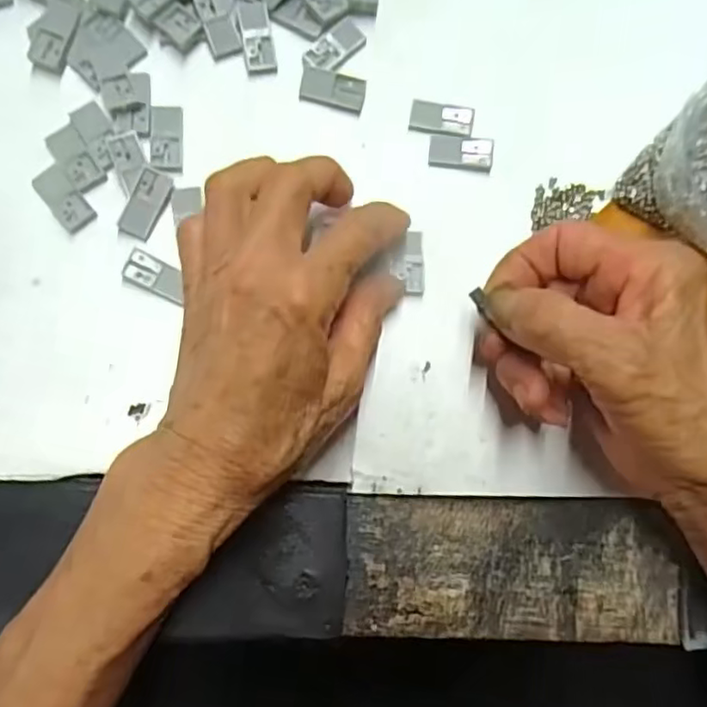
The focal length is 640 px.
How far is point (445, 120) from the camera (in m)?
0.28
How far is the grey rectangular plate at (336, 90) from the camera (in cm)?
28.0
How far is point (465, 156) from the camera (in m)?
0.28
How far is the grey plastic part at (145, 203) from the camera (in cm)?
26.4
